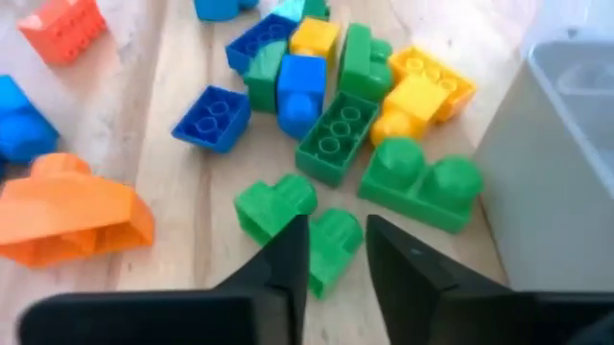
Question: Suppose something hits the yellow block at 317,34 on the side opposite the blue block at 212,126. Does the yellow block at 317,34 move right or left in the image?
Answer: left

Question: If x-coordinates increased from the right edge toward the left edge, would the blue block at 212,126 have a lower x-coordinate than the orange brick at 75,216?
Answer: yes

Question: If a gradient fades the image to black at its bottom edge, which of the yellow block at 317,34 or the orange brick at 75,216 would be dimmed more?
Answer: the orange brick

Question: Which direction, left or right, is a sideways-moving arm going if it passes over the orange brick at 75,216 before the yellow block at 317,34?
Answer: right

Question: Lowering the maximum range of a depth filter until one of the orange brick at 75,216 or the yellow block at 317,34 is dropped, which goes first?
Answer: the yellow block

